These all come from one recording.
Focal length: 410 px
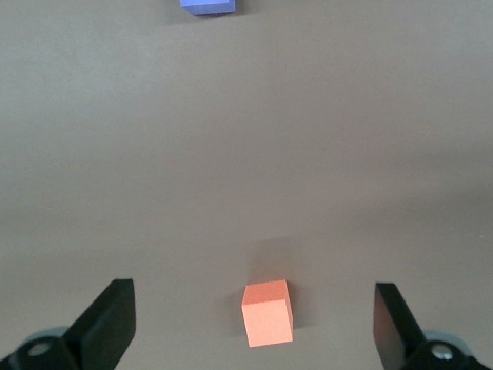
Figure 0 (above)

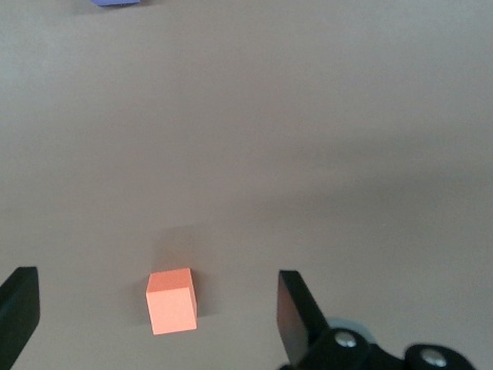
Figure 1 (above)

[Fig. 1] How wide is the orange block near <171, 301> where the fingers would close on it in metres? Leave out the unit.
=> 0.066
